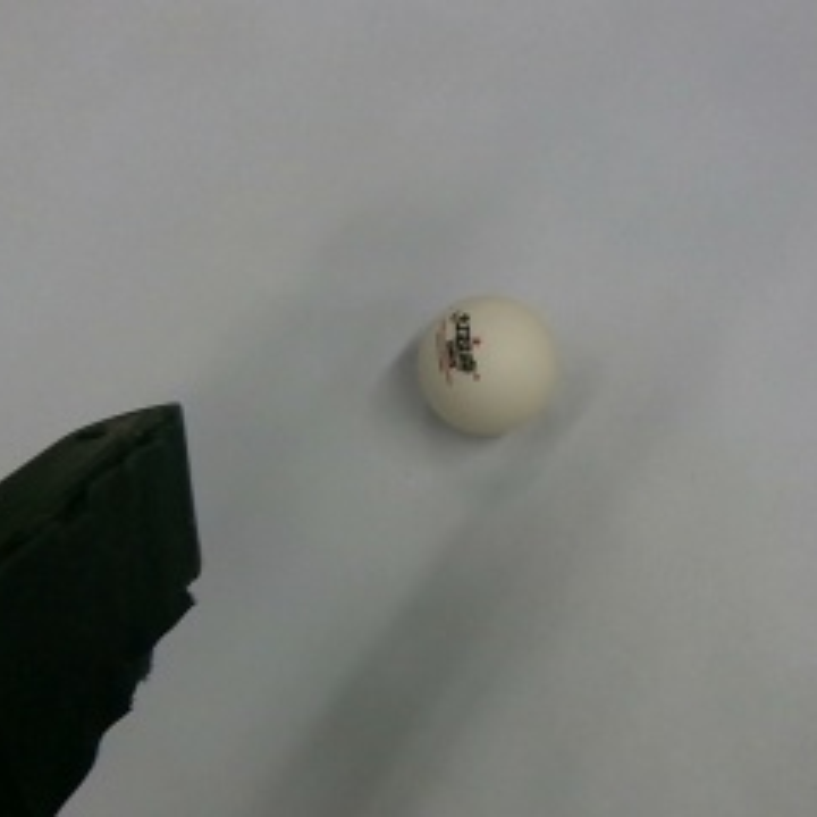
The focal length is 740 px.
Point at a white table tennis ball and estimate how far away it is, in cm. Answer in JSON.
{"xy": [488, 348], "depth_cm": 19.7}
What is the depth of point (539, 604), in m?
0.215
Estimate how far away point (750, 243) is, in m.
0.253
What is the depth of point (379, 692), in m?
0.207
